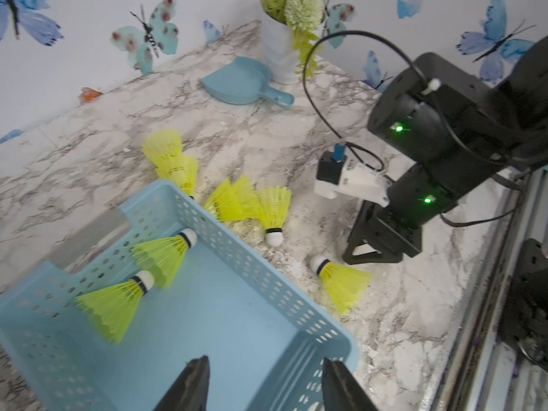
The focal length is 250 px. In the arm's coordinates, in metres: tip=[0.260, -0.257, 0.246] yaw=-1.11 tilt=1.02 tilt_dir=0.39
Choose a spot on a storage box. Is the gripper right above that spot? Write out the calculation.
Storage box: pixel (270, 286)
Where the gripper would land: (240, 384)
Offset right in the image ≈ 0.030 m
Offset up in the image ≈ 0.094 m
Image right, in the arm's axes = (cos(yaw), sin(yaw)) = (cos(-1.11), sin(-1.11)) = (0.445, -0.896)
Image up, in the arm's axes = (-sin(yaw), cos(yaw)) = (0.896, 0.445)
Move = offset right · image right + offset up · image up = 0.030 · (0.445, -0.896) + 0.094 · (0.896, 0.445) = (0.098, 0.015) m
Goal = tip + move = (0.260, -0.257) + (0.098, 0.015) = (0.358, -0.242) m
Distance to move = √(0.098² + 0.015²) = 0.099 m
Lined up (within 0.02 m)? 0.099 ≥ 0.02, so no
